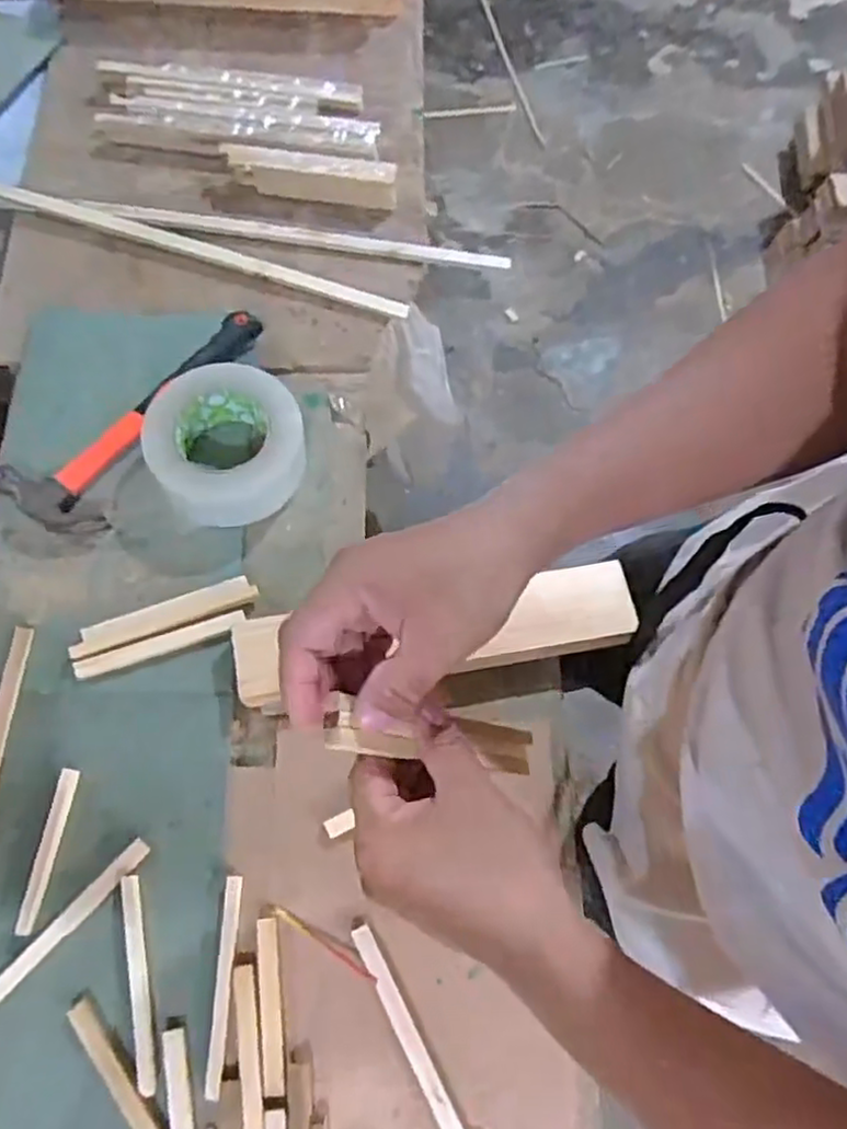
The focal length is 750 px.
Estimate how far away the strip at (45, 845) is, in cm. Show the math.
Edges: (71, 769), (22, 938)
Actual size ~ 12.7 cm
Apparent size = sqrt((71 - 22)**2 + (938 - 769)**2) = 176 px
Depth = focal length * actual size / apparent size = 750 * 12.7 / 176 = 54.1 cm
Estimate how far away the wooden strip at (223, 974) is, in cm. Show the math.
Edges: (234, 874), (211, 1103)
Actual size ~ 15.8 cm
Apparent size = sqrt((234 - 211)**2 + (1103 - 874)**2) = 230 px
Depth = focal length * actual size / apparent size = 750 * 15.8 / 230 = 51.5 cm
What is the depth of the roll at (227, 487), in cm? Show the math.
Edges: (140, 446), (305, 446)
Actual size ~ 13.9 cm
Apparent size = 305 - 140 = 165 px
Depth = focal length * actual size / apparent size = 750 * 13.9 / 165 = 63.2 cm
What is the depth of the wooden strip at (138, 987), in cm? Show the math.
Edges: (129, 874), (149, 1098)
Actual size ~ 15.3 cm
Apparent size = sqrt((149 - 129)**2 + (1098 - 874)**2) = 225 px
Depth = focal length * actual size / apparent size = 750 * 15.3 / 225 = 51.0 cm
